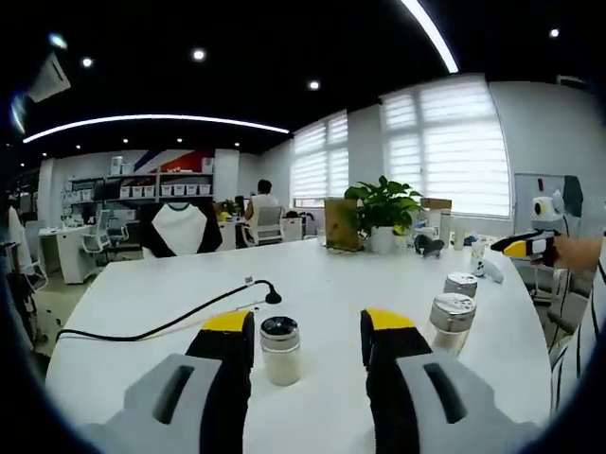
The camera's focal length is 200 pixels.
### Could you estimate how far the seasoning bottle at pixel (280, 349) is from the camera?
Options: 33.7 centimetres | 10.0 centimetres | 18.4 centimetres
18.4 centimetres

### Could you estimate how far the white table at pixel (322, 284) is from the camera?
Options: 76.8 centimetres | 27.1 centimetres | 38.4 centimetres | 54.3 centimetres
54.3 centimetres

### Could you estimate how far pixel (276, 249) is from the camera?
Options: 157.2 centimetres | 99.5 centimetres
99.5 centimetres

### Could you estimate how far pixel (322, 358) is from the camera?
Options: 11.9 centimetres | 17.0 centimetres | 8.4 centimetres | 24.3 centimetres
24.3 centimetres

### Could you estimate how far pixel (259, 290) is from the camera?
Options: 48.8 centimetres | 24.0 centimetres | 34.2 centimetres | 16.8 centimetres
48.8 centimetres

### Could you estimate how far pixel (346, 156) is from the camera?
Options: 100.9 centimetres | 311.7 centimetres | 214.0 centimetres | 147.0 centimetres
311.7 centimetres

